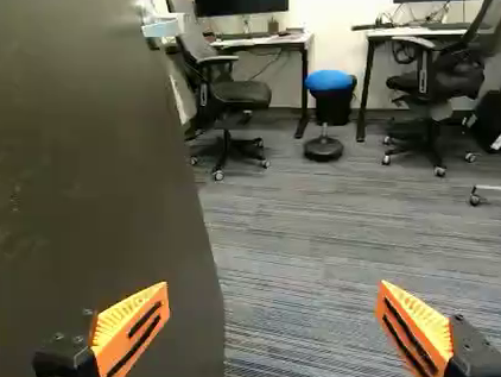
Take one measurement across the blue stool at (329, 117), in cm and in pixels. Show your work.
Physical size ≈ 60.2 cm
Endpoints: (329, 160), (331, 71)
Size in pixels = sqrt((331 - 329)^2 + (160 - 71)^2) = 89 px
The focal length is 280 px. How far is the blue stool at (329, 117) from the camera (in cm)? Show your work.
Distance = focal length * physical size / size in pixels = 280 * 60.2 / 89 = 189.4 cm
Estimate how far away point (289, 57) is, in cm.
275.1
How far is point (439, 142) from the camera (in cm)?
235.4
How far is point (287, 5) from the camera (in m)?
2.32
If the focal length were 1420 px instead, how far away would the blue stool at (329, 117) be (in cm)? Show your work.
Distance = focal length * physical size / size in pixels = 1420 * 60.2 / 89 = 960.5 cm
